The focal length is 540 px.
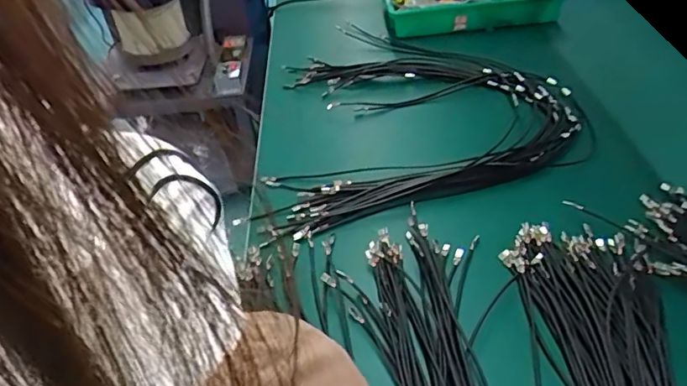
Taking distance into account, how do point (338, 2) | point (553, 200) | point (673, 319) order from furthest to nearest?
point (338, 2), point (553, 200), point (673, 319)

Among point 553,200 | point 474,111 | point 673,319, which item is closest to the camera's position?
point 673,319

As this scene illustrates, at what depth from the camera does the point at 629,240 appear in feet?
2.149

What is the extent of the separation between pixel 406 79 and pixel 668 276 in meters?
0.563

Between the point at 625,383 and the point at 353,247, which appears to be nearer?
the point at 625,383

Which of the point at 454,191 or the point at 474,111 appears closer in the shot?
the point at 454,191

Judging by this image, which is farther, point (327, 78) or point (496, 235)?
point (327, 78)

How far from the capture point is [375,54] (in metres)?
1.150

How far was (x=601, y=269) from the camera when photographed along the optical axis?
624 mm

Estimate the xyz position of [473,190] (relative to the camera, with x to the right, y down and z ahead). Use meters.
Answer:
(0.185, -0.003, 0.769)

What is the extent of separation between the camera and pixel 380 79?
1.005 meters

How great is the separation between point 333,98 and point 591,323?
0.612 m

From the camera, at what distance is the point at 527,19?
121.8 centimetres

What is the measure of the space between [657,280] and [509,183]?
0.230 m

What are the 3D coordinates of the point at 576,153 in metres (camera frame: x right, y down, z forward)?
(0.340, -0.057, 0.789)

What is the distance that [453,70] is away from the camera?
1015 millimetres

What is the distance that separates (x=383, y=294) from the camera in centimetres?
62.3

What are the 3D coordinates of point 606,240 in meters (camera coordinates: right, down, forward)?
(0.322, 0.058, 0.661)

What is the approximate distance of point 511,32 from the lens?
1.218 m

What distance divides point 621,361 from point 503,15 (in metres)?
0.872

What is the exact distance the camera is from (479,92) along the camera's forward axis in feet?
3.166

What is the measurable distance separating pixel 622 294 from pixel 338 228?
1.107ft

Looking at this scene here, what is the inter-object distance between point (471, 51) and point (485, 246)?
0.574 metres
